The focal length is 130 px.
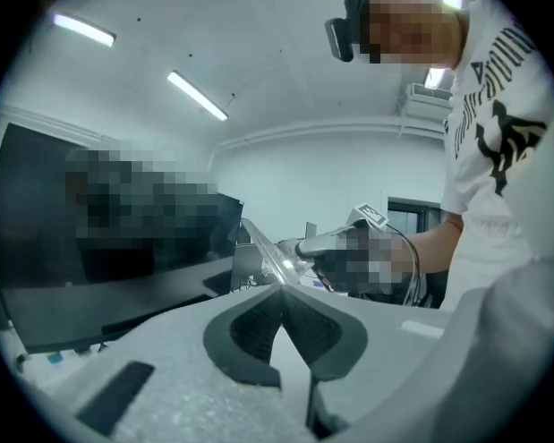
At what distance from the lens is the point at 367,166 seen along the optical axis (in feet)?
6.215

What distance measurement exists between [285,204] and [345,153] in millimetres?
1454

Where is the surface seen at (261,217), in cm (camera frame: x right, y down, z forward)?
(-31.2, -7.3, 274.9)

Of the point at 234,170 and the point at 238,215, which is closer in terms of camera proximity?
the point at 238,215

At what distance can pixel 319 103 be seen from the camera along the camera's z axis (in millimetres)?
1906

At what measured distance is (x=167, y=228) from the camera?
25.7 centimetres

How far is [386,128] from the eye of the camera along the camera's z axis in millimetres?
1507

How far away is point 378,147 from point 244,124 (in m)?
2.886

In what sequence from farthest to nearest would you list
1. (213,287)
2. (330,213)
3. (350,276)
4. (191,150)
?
(191,150) → (330,213) → (213,287) → (350,276)

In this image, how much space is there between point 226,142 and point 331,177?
2541 mm

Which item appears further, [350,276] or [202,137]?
[202,137]

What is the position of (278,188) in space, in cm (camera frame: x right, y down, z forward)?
(3.4, -65.7, 262.6)

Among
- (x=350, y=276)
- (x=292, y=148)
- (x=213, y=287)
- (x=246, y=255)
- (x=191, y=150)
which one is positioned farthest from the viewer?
(x=191, y=150)

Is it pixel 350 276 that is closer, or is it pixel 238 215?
pixel 350 276

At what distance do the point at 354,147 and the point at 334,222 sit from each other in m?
1.407

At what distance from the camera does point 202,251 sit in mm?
354

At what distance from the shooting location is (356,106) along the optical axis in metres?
1.722

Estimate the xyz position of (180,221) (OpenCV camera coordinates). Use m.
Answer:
(-0.229, 0.000, 0.283)

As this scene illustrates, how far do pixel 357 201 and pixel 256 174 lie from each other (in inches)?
83.53

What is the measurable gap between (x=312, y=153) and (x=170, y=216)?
8.627ft

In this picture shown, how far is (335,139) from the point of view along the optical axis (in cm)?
217.7

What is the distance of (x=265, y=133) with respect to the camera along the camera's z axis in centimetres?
243.6

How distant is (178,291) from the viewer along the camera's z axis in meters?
0.294
